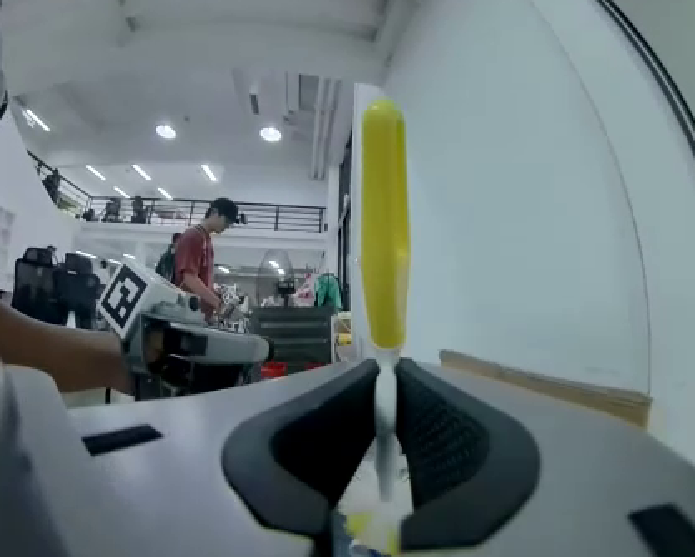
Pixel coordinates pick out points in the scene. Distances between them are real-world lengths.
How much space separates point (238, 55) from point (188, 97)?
4679 mm

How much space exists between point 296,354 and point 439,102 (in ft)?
4.692

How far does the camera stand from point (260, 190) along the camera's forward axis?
19.438 feet

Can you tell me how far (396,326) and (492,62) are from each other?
775 millimetres

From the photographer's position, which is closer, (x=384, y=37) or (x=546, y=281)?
(x=546, y=281)

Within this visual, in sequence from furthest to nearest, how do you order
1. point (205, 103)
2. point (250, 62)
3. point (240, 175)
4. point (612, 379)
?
point (240, 175) → point (205, 103) → point (250, 62) → point (612, 379)

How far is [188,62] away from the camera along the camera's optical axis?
127.2 centimetres

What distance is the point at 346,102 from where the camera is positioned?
3791 millimetres

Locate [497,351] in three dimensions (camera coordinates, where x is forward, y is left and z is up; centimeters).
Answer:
(53.3, -35.1, -18.7)

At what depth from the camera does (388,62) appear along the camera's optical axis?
4.232ft

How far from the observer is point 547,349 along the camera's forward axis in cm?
38.9

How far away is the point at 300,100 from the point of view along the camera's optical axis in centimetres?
435.7

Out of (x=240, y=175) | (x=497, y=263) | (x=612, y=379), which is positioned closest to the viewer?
(x=612, y=379)

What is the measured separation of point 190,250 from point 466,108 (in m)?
1.634

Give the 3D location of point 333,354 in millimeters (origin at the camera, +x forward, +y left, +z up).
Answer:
(1488, 88, -448)

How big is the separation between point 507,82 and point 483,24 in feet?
0.926

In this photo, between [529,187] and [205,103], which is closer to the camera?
[529,187]

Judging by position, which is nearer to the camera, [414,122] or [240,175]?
[414,122]

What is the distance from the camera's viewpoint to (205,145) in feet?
17.976

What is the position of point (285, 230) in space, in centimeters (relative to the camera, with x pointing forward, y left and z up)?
(593.8, 149.9, 111.6)

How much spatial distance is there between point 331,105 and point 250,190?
2.959 m

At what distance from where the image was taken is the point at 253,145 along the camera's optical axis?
569.3 cm

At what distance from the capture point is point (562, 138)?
0.311m
